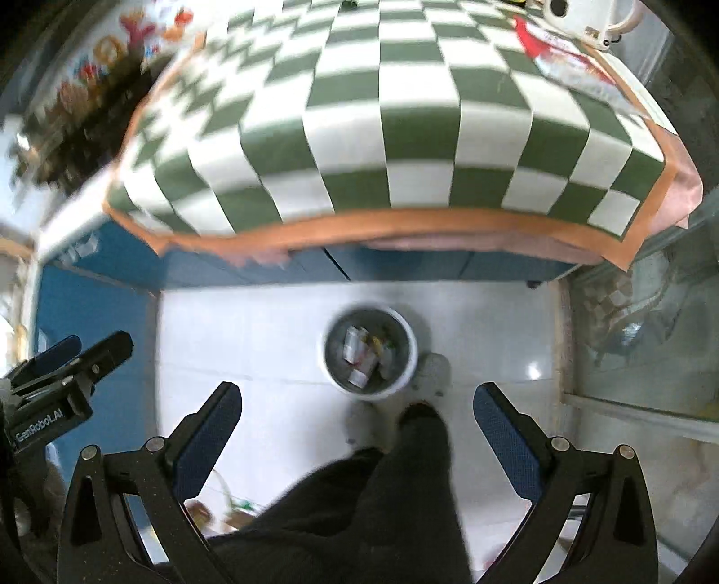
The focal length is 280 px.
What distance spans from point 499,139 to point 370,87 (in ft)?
0.484

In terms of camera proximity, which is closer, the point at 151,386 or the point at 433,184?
the point at 433,184

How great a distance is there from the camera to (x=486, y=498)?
31.63 inches

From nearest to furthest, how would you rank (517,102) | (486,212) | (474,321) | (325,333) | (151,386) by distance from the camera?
(517,102), (486,212), (325,333), (474,321), (151,386)

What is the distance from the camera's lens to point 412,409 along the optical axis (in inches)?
35.39

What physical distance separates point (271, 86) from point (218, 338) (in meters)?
1.058

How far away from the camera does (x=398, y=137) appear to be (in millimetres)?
240

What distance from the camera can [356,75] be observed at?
9.65 inches

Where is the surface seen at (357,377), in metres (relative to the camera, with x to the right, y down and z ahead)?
(0.008, 0.199, 0.763)

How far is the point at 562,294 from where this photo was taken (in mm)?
875

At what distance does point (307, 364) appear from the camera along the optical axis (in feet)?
3.337

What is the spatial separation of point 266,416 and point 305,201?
926 mm

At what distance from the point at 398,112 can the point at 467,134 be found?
7.1cm

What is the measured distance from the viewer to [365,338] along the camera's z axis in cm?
84.0

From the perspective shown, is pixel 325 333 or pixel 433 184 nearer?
pixel 433 184

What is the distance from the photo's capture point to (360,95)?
0.235 meters

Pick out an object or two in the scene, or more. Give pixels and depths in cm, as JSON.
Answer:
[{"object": "small white trash bin", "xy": [370, 354], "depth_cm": 81.5}]

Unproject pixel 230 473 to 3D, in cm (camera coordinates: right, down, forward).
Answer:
(-55.2, 74.3, 99.5)
